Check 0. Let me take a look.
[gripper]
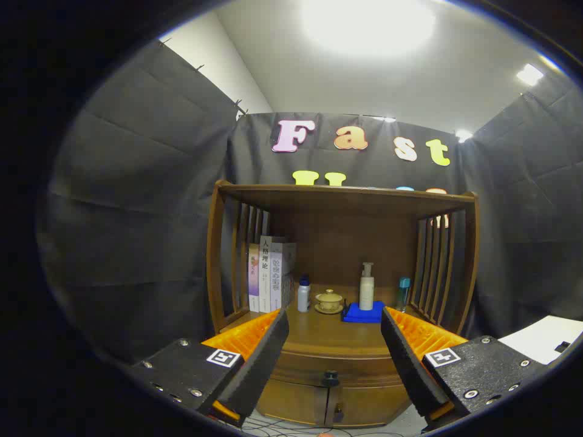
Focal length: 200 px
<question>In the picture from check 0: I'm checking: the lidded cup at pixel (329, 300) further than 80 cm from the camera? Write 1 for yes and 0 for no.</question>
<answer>0</answer>
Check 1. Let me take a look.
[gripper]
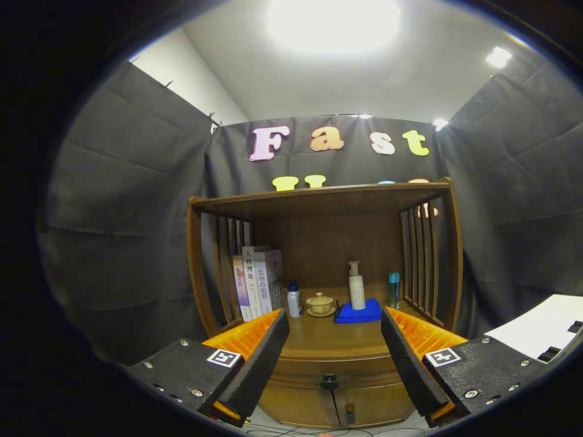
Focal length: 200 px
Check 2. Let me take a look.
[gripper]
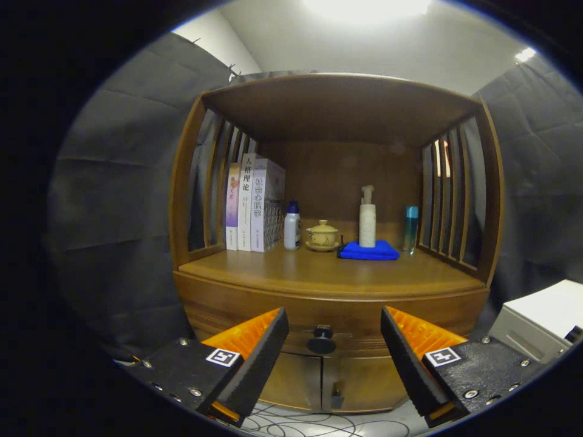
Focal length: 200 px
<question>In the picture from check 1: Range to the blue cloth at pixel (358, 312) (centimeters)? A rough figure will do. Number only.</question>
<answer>50</answer>
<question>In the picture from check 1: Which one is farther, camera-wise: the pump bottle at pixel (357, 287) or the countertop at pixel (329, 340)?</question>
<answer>pump bottle</answer>
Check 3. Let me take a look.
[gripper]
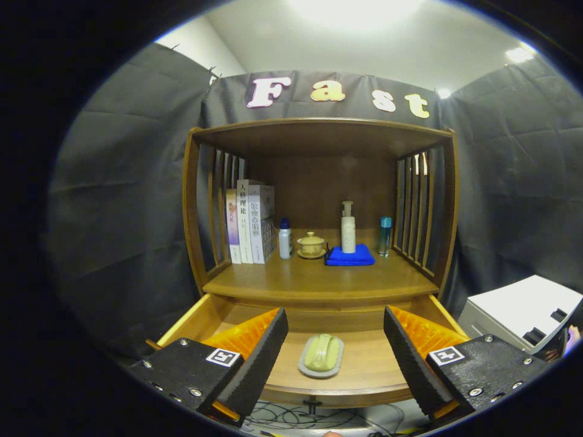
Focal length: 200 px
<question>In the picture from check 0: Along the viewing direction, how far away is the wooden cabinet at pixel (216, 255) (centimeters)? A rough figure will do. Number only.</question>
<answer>40</answer>
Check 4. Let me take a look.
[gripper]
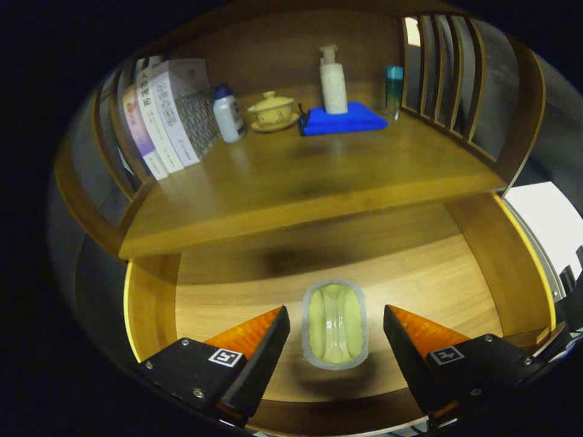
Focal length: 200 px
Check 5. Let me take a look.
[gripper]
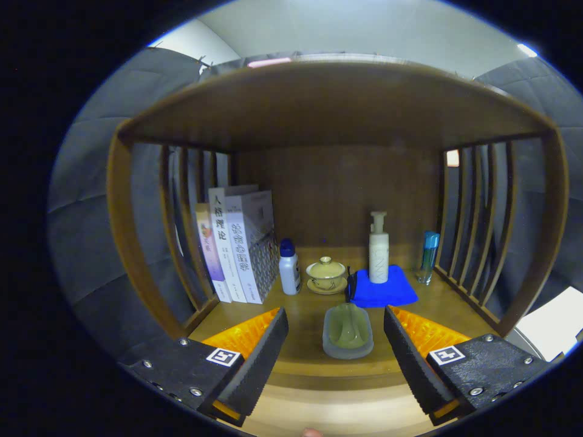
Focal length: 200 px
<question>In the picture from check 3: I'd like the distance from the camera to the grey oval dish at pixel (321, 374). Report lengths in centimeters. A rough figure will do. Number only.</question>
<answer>23</answer>
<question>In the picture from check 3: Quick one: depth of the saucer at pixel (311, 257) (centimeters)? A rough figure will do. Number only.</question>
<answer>58</answer>
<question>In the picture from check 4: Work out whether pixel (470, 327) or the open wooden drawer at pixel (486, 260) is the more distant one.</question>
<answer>open wooden drawer at pixel (486, 260)</answer>
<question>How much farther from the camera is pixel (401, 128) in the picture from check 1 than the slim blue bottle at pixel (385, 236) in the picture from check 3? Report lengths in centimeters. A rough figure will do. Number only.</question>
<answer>65</answer>
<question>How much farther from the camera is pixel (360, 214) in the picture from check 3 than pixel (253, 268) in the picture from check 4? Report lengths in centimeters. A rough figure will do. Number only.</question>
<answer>39</answer>
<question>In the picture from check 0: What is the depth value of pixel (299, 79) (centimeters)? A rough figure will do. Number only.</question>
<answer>202</answer>
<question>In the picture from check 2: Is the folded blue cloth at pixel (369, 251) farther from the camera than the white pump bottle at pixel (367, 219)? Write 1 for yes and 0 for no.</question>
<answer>0</answer>
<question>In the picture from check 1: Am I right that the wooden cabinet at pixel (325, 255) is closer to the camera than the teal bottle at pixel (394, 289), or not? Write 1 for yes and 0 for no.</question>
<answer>0</answer>
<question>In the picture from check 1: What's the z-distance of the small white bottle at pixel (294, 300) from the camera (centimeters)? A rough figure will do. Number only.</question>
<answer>54</answer>
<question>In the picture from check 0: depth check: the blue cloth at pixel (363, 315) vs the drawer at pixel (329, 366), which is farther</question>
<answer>blue cloth</answer>
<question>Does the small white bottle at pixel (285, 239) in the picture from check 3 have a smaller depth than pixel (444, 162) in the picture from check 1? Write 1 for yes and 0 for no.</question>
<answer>1</answer>
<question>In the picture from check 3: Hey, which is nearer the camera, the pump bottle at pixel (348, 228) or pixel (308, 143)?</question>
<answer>pixel (308, 143)</answer>
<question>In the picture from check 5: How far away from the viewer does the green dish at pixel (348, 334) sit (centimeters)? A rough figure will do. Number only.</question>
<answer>22</answer>
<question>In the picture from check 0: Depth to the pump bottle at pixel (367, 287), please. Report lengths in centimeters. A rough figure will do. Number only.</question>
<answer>54</answer>
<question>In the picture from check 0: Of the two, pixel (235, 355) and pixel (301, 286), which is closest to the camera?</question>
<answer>pixel (235, 355)</answer>
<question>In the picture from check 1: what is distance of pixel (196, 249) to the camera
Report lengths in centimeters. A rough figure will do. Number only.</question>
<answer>40</answer>
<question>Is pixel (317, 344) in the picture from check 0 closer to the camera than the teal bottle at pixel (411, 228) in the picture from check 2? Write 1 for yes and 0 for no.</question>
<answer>1</answer>
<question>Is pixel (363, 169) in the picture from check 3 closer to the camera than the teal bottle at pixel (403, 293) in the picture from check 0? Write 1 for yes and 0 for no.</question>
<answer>0</answer>
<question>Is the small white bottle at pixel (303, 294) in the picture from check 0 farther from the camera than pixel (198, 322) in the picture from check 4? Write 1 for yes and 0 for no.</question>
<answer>1</answer>
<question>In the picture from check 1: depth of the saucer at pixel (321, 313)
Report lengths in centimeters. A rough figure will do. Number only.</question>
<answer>52</answer>
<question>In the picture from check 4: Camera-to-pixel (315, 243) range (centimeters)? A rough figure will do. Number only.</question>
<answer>28</answer>
